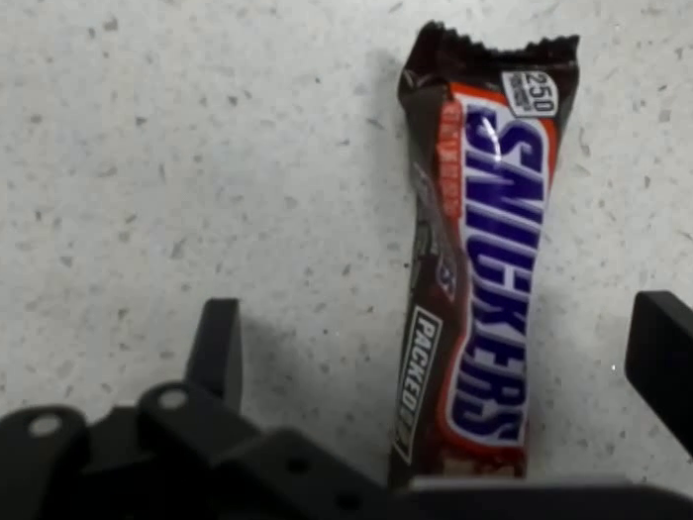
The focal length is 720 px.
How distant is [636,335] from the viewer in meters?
0.162

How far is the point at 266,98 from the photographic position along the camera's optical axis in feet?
0.544

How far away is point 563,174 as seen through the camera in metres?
0.184

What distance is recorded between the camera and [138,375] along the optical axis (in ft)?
0.570

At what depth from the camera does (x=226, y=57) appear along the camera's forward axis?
162mm

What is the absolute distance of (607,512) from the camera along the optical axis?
9.0 cm

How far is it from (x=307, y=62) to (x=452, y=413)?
0.086 metres

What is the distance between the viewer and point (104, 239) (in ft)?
0.542

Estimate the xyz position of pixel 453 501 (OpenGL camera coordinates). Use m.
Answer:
(0.013, -0.030, -0.092)

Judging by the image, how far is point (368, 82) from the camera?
17.0 centimetres

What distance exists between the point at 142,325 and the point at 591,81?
12.5 centimetres

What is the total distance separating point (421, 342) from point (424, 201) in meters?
0.034

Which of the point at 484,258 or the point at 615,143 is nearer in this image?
the point at 484,258

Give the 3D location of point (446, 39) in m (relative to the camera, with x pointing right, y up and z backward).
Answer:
(0.020, 0.045, -0.148)

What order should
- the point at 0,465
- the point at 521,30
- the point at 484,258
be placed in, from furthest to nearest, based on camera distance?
the point at 521,30 → the point at 484,258 → the point at 0,465

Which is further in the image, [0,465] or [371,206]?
[371,206]

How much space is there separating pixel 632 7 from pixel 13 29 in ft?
0.474

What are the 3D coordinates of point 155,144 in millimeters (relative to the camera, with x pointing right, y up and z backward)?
(-44, 27, -163)

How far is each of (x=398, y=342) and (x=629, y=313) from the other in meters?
0.062

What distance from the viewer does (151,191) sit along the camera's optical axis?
16.5 cm

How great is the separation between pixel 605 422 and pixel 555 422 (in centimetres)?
1.4

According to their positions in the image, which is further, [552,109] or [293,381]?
[293,381]

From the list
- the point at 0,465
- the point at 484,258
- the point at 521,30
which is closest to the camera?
the point at 0,465
